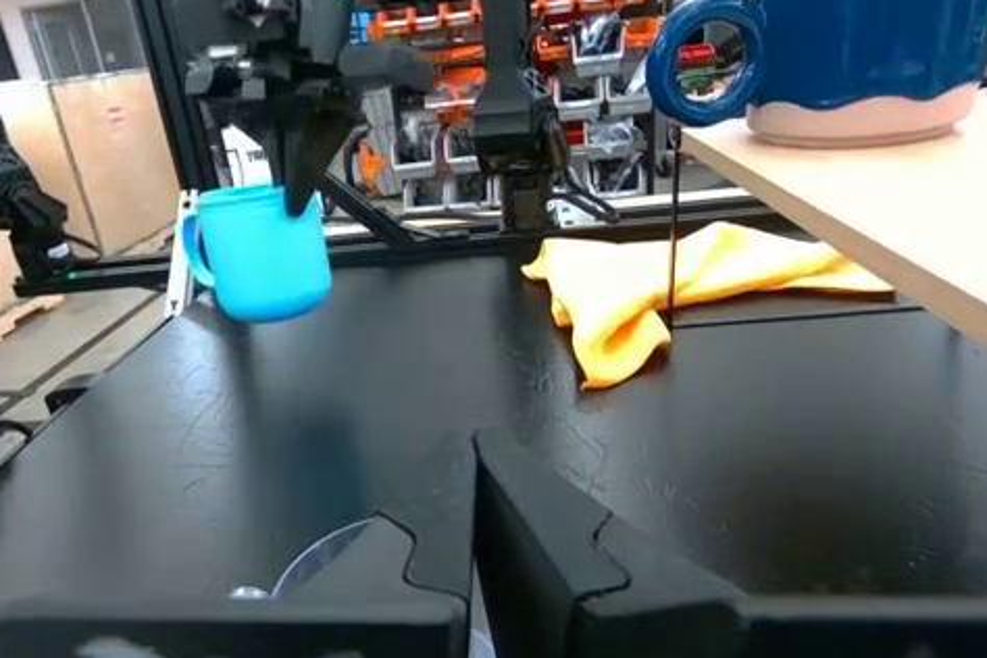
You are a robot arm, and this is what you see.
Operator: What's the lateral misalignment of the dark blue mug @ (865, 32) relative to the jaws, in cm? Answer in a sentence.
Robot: Seen from the wrist camera, the dark blue mug @ (865, 32) is offset from the fingertips by 20.7cm right.
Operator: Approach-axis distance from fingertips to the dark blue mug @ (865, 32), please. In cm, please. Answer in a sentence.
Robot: Projected onto the approach axis, the distance from the fingertips to the dark blue mug @ (865, 32) comes to 25.0cm.
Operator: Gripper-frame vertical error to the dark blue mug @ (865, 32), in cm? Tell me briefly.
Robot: You'd move 8.0cm up.
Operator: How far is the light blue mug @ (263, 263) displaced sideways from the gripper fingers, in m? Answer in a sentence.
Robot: Lining my fingers up with the light blue mug @ (263, 263) takes a sideways move of 0.106m left.
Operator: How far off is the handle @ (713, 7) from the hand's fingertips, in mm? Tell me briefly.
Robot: Measured from the fingertips, the handle @ (713, 7) is 342mm away.
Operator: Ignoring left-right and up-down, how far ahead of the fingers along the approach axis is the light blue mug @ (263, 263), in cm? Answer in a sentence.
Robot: Measured along the approach axis, the fingertips are short of the light blue mug @ (263, 263) by 34.6cm.
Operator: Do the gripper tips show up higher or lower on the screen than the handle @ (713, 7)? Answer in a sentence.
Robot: In the photo, the gripper tips appear lower than the handle @ (713, 7).
